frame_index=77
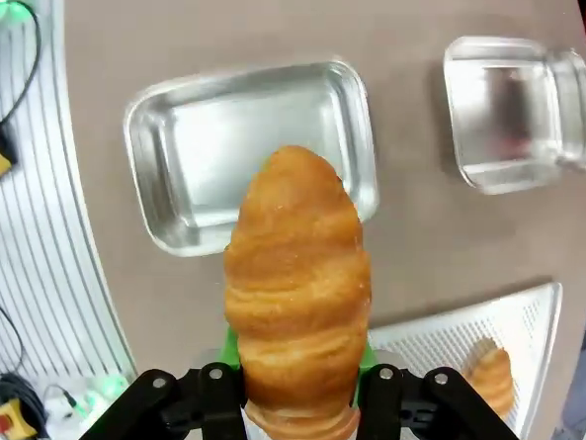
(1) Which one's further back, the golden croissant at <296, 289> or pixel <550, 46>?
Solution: Pixel <550, 46>
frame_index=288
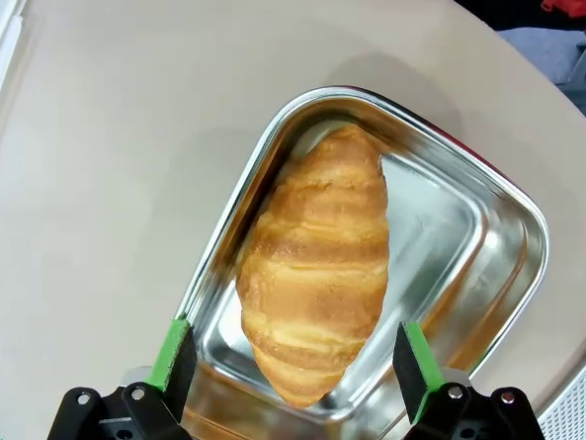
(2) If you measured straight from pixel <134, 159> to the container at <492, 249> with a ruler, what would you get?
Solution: 19.3 cm
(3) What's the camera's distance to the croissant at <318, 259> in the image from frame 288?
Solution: 14.0 cm
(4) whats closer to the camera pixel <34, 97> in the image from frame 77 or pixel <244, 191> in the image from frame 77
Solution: Pixel <244, 191> in the image from frame 77
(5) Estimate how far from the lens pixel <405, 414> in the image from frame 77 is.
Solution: 9.3 cm
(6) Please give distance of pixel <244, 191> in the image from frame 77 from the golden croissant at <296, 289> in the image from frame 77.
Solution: 22.8 cm
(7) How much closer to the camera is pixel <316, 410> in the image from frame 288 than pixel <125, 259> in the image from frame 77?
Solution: 12.5 cm
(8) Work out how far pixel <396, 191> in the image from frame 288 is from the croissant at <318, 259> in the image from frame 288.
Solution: 5.9 cm
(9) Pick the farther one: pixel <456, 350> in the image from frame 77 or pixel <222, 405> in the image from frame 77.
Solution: Pixel <456, 350> in the image from frame 77
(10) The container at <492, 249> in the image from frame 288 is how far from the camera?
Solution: 15.9 cm
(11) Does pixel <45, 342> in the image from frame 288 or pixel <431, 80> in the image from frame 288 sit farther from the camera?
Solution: Pixel <45, 342> in the image from frame 288
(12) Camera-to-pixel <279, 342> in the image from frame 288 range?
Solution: 14.8 cm
